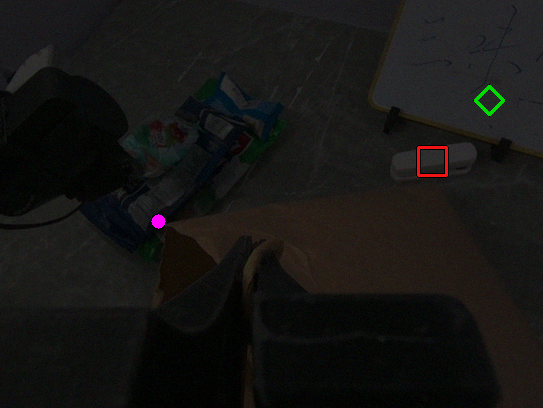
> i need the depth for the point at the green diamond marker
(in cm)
Estimated at 48.1cm.
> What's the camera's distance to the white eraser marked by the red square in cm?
Its depth is about 47.5cm.
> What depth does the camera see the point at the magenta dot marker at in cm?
The depth is 50.6cm.
